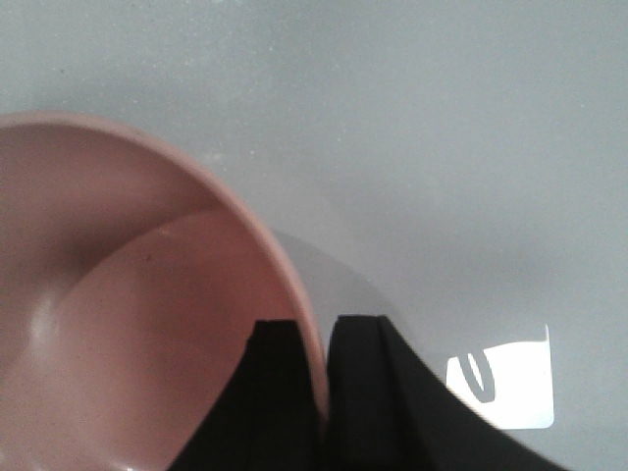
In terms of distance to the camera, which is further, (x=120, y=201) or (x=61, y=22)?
(x=61, y=22)

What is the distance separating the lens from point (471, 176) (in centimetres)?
15.3

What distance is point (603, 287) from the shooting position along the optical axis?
0.485 feet

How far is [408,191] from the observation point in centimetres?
15.6

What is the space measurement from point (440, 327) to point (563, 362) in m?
0.038

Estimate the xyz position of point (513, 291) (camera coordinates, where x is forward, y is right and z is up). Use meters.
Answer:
(0.152, 0.063, -0.021)

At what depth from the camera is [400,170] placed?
156 millimetres

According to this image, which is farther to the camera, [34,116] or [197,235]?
[34,116]

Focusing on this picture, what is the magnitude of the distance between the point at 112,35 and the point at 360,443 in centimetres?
15.5

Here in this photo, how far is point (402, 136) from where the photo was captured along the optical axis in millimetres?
156

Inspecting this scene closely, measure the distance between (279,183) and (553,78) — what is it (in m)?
0.091

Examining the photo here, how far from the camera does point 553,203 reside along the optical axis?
149 mm

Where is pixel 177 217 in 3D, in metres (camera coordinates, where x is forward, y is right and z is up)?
(0.149, -0.041, 0.002)

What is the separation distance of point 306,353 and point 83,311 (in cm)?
9.7

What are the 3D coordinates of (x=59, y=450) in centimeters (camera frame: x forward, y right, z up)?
(14.9, -7.7, -6.9)

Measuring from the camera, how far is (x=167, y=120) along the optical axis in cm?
16.7

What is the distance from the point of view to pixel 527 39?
0.489 ft

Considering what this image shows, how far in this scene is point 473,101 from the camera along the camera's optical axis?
152mm

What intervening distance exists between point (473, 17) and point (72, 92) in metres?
0.137

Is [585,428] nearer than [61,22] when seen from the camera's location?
Yes

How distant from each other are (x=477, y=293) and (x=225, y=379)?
8.4 centimetres
